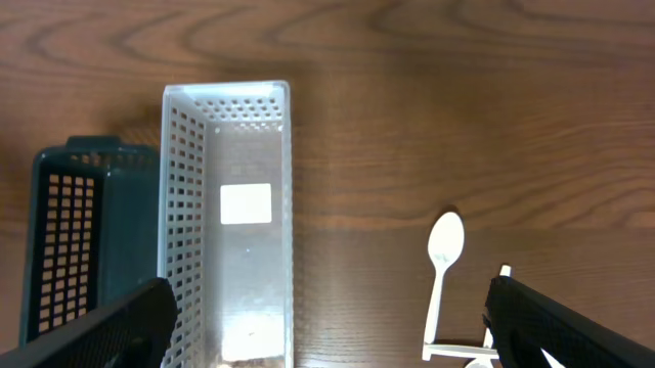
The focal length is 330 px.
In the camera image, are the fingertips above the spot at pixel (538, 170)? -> No
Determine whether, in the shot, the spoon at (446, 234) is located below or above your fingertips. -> Above
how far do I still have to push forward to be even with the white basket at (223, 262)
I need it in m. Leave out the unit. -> 0.243
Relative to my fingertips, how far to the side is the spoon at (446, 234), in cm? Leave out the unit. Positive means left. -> -13.8
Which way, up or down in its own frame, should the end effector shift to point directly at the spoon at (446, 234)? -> down
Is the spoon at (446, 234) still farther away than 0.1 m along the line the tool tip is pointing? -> Yes
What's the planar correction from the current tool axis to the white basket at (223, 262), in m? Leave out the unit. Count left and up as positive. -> [0.120, -0.176]
